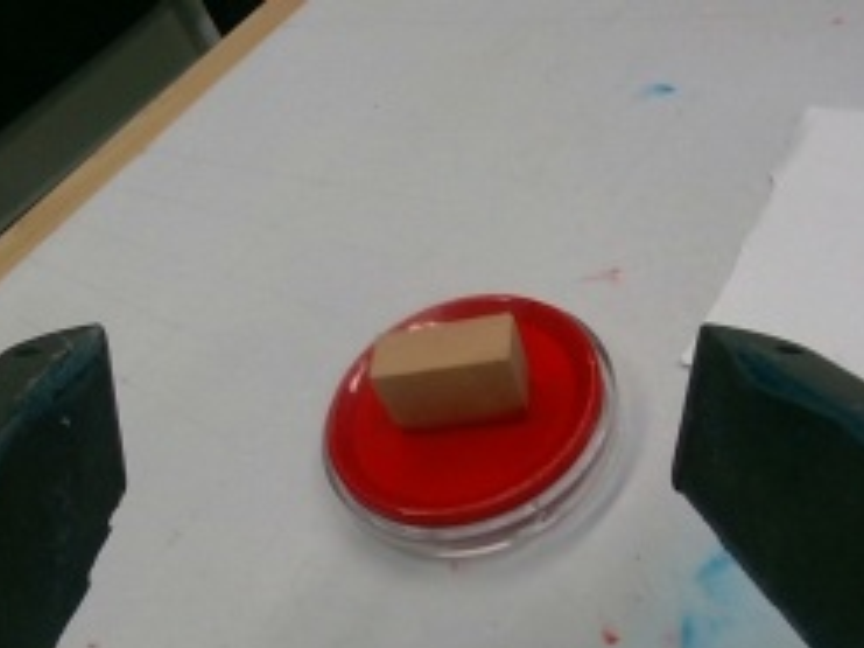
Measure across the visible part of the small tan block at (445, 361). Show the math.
Physical span ≈ 2.5 cm
Edge pixels: (441, 324), (454, 421)
Span in pixels = √((454 − 441)² + (421 − 324)²) = 98 px
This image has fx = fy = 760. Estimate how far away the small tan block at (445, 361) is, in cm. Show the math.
Distance = focal length × physical span ÷ span in pixels = 760 × 2.5 ÷ 98 = 19.4 cm
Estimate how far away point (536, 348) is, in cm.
20.5
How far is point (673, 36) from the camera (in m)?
0.292
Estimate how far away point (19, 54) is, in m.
1.537
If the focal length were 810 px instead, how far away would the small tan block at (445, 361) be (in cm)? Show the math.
Distance = focal length × physical span ÷ span in pixels = 810 × 2.5 ÷ 98 = 20.7 cm
